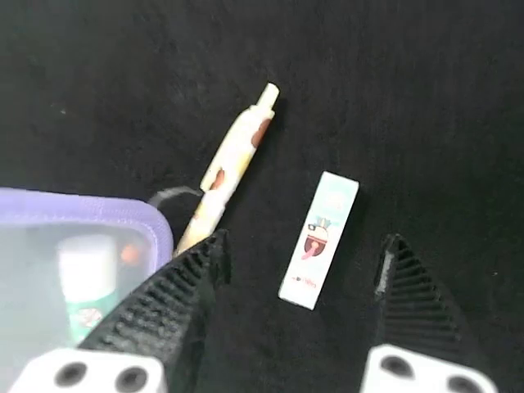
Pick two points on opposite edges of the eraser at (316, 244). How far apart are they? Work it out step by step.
True size ≈ 6.6 cm
Endpoints: (295, 303), (341, 177)
Apparent size = sqrt((341 - 295)^2 + (303 - 177)^2) = 134 px
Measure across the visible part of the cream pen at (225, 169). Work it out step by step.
True size ≈ 1.8 cm
Endpoints: (211, 162), (240, 177)
Apparent size = sqrt((240 - 211)^2 + (177 - 162)^2) = 33 px
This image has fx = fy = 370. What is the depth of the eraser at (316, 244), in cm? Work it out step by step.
Distance from the camera = focal length * true size / apparent size = 370 * 6.6 / 134 = 18.2 cm
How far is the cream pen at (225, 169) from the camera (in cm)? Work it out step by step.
Distance from the camera = focal length * true size / apparent size = 370 * 1.8 / 33 = 20.2 cm
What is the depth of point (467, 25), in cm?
17.7
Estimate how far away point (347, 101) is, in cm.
18.7
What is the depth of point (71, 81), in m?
0.22
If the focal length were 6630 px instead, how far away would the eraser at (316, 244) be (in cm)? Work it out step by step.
Distance from the camera = focal length * true size / apparent size = 6630 * 6.6 / 134 = 326.6 cm
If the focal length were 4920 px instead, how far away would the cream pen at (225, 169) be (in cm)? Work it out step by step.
Distance from the camera = focal length * true size / apparent size = 4920 * 1.8 / 33 = 268.4 cm
